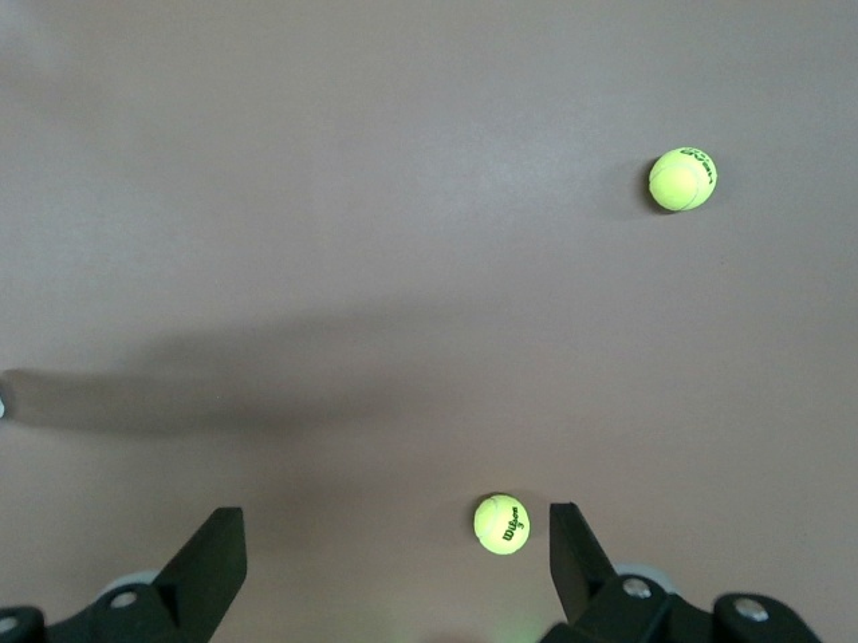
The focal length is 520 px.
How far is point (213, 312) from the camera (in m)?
0.637
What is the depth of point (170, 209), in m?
0.614
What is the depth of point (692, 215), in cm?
60.6
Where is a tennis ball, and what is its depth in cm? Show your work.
Location: (684, 177)
Edge pixels: (661, 157), (704, 200)
Size in the image = √((704 - 661)² + (200 - 157)²) = 61 px
Actual size ≈ 6.5 cm
Depth = focal length · actual size / size in the image = 520 · 6.5 / 61 = 55.4 cm
